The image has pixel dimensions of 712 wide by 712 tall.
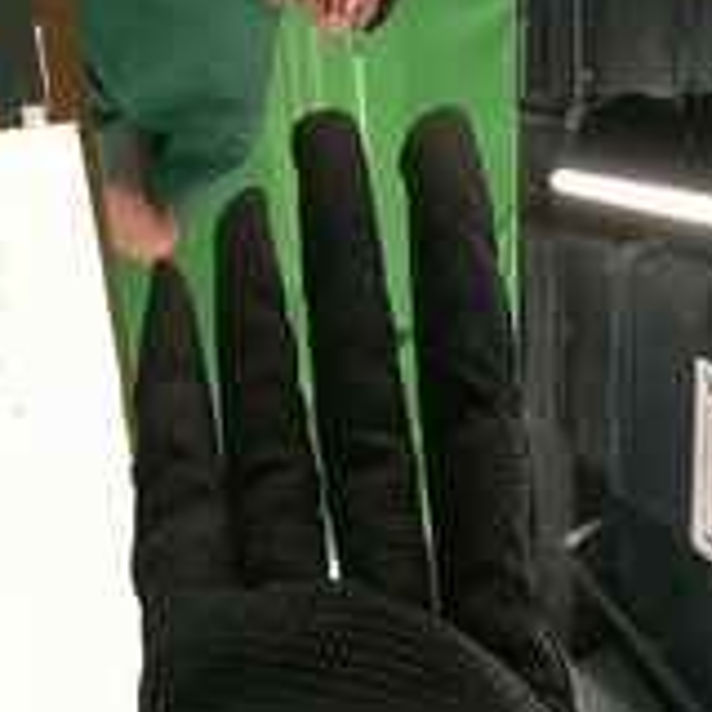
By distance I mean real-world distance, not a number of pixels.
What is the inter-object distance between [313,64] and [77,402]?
1.10 meters

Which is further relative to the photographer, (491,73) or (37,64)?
(491,73)

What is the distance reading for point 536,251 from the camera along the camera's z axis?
2.72 metres

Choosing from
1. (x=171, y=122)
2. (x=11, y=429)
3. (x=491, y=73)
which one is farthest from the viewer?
(x=491, y=73)

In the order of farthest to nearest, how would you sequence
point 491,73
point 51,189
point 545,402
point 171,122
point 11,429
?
point 545,402 > point 491,73 > point 171,122 > point 51,189 > point 11,429

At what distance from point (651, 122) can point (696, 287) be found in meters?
0.48

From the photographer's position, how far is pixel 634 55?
2063mm

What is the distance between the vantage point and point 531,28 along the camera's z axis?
2558 millimetres

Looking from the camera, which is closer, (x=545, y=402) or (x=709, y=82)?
(x=709, y=82)

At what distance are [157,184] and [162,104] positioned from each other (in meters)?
0.10

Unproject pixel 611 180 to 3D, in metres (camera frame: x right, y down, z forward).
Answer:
(0.991, -0.384, 2.035)

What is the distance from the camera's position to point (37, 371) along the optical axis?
288 millimetres

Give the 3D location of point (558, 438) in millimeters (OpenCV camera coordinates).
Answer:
(1148, 267, 2948)

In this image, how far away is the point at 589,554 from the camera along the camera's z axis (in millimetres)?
2953

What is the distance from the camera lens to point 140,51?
0.81 meters

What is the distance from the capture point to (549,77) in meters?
2.49

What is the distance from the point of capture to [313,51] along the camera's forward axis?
4.414 ft

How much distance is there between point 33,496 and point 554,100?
2.59 metres

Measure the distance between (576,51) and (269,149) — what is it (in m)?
1.62

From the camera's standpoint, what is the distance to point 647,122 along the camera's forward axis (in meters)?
2.21

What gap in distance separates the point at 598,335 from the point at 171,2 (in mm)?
2170

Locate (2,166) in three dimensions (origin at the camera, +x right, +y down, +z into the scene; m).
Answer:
(-0.200, -0.060, 0.270)

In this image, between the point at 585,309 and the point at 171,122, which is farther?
the point at 585,309
